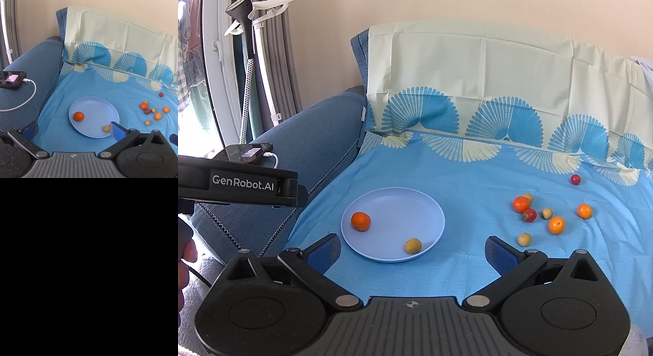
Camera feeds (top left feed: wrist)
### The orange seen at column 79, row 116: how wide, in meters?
Roughly 0.039 m.

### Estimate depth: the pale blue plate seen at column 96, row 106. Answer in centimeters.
44.2 cm or so.

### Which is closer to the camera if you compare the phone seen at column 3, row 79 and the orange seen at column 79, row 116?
The phone, it seems.

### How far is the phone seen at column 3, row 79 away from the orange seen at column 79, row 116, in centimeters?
Roughly 27.4 cm in a straight line.

